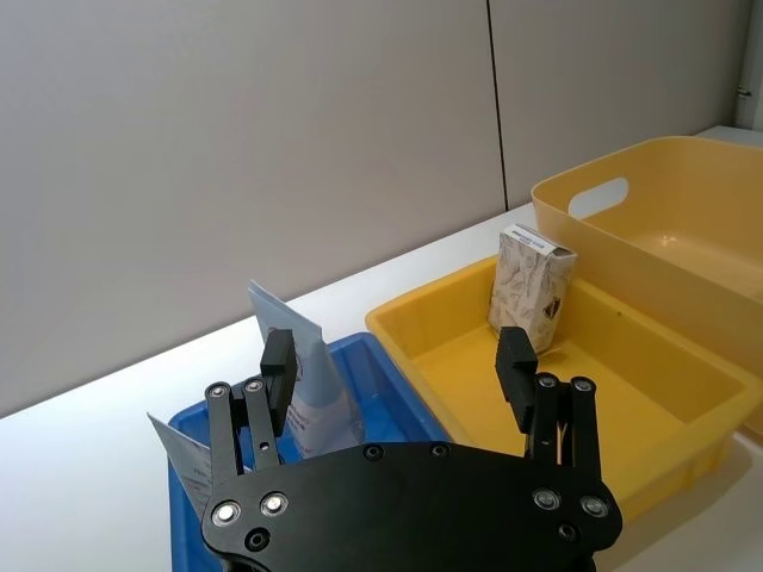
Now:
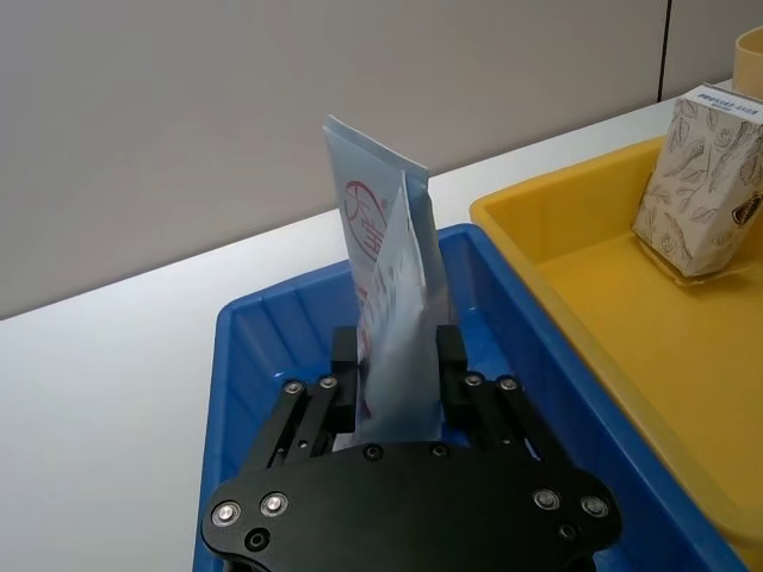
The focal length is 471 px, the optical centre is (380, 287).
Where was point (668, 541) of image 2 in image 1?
hidden
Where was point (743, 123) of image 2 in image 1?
[537, 253]
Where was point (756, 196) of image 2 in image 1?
[555, 299]
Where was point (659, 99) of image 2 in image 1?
[507, 209]
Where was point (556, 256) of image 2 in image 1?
[435, 347]
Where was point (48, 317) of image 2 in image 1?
out of view
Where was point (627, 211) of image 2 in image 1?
[482, 308]
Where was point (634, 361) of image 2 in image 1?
[493, 424]
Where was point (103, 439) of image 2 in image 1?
[53, 554]
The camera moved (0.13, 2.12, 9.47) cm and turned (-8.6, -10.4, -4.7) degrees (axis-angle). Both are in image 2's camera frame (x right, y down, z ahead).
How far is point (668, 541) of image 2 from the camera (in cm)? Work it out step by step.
In image 1: hidden, so can't triangulate
Estimated depth ≈ 15.9 cm
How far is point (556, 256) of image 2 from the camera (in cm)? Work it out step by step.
In image 1: (435, 347)
Lens distortion: small
Without the rotation = (435, 347) rotated by (8.6, 10.4, 4.7) degrees = (521, 285)
Shift in x = 521 − 556 = -35 px
Pixels from centre = 521 − 380 = 141 px
Depth = (focal length × move right − pixels from centre × move ahead) ÷ shift = (471 × 0.13 − 141 × 9.47) ÷ (-35) = (61.23 − 1335.27) ÷ (-35) = -1274.04 ÷ (-35) = 36.4 cm
